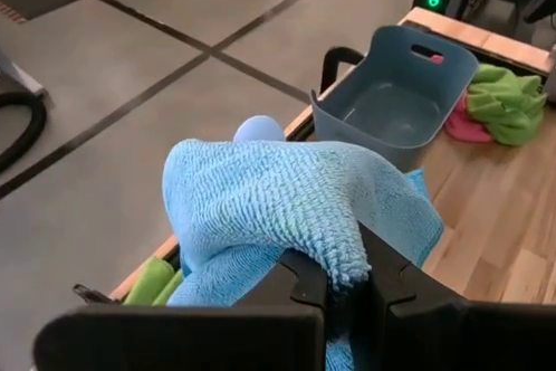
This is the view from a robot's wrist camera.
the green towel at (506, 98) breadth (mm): 135
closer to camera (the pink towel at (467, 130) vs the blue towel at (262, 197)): blue towel
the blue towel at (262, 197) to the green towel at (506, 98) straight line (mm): 651
